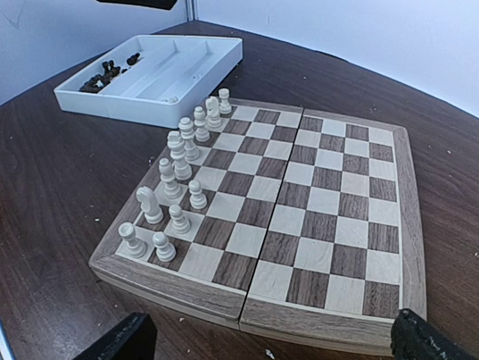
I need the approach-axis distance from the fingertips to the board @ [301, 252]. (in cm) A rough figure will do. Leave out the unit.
13
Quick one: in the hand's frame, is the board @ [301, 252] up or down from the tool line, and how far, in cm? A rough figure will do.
down 7
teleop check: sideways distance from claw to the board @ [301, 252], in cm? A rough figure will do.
right 3
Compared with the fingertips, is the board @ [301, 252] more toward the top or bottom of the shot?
top
